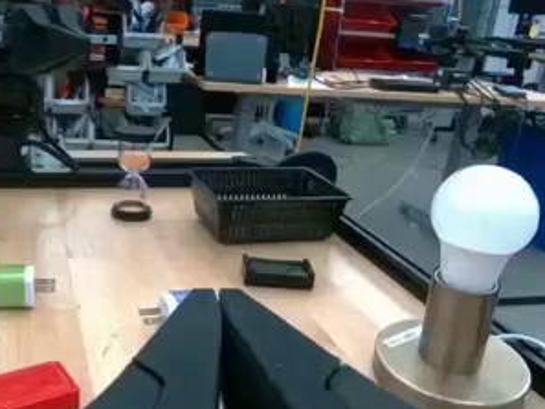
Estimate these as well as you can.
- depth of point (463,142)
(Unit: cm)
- About 314.9cm.
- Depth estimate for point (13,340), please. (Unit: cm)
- About 40.0cm.
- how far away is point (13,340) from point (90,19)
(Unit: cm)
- About 205.1cm.
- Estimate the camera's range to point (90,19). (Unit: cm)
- About 221.1cm.
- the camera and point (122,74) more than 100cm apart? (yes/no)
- Yes.
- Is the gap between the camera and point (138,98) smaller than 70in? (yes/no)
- No.
